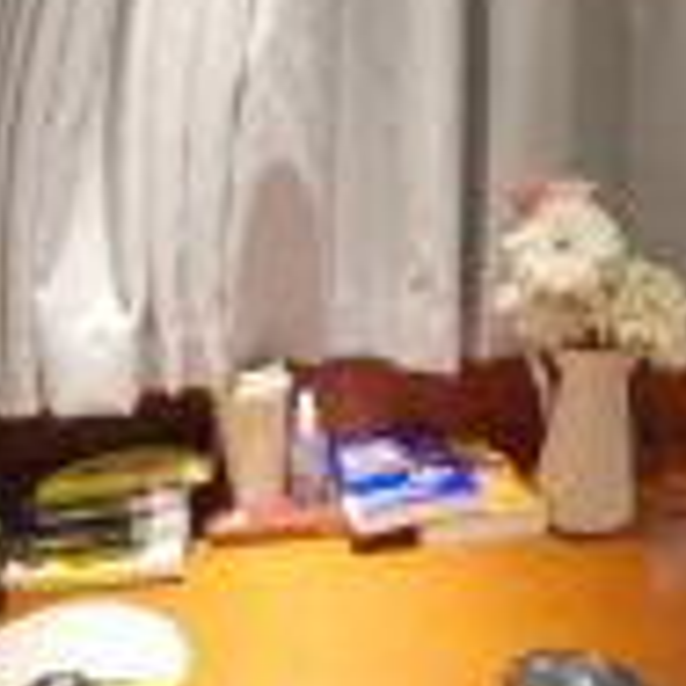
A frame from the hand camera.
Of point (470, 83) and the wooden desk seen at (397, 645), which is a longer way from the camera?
point (470, 83)
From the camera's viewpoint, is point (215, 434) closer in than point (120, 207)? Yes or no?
no
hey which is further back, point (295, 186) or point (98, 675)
point (295, 186)
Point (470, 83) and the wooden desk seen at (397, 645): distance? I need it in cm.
62 centimetres
